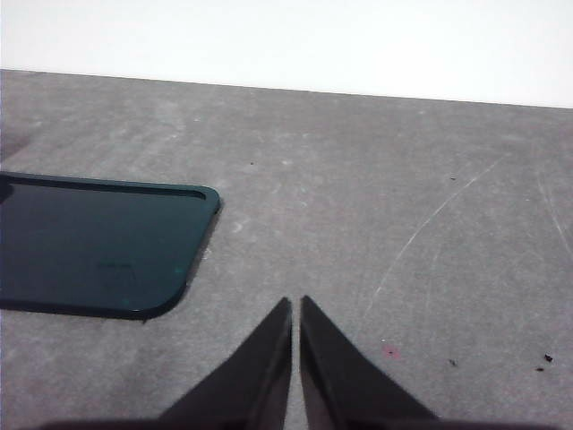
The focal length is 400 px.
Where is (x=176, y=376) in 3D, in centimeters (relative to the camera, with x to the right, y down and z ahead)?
(-6.6, 9.2, 22.9)

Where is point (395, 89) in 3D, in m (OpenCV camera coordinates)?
(0.169, -0.208, 0.675)

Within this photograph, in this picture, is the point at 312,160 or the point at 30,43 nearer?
the point at 312,160

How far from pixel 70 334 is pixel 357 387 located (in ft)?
0.769

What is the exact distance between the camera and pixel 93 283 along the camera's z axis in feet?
0.927

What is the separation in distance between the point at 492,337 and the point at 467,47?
0.520 m

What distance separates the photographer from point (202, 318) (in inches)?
10.44

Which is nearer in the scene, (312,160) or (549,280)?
(549,280)

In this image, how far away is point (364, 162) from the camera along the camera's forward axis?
18.65 inches

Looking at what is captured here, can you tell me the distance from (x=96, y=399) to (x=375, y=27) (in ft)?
2.011

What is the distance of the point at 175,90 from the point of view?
2.170ft

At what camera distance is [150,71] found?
69.7 cm

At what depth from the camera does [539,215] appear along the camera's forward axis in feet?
1.288

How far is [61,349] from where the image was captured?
9.48 inches

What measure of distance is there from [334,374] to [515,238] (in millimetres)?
337

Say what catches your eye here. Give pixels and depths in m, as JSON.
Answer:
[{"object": "plate", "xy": [89, 245], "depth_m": 0.319}]

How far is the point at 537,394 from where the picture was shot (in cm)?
23.0

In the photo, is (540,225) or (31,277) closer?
(31,277)
